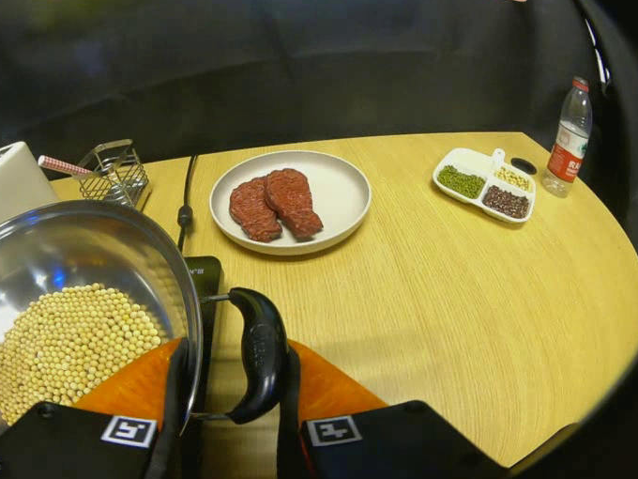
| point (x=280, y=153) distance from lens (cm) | 44.4 |
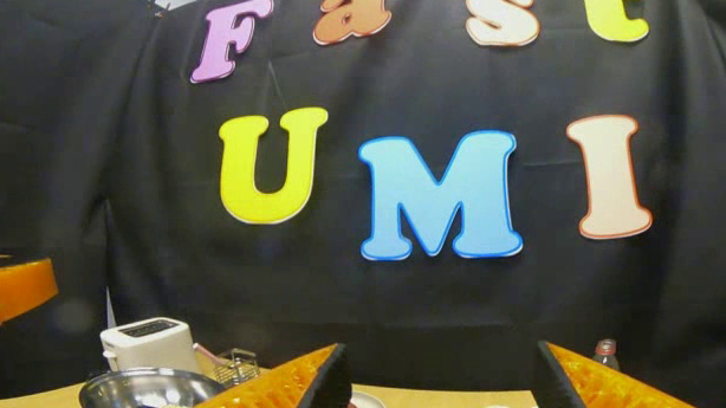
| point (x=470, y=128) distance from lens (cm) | 80.9 |
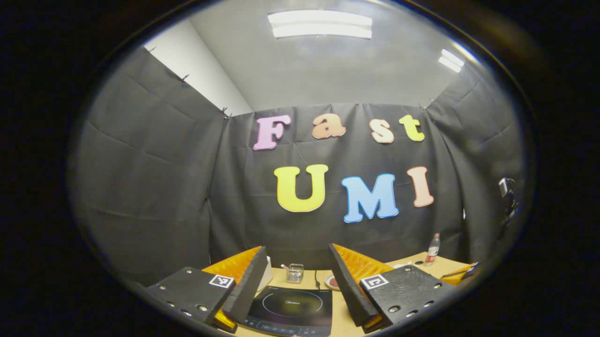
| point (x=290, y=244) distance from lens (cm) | 85.2 |
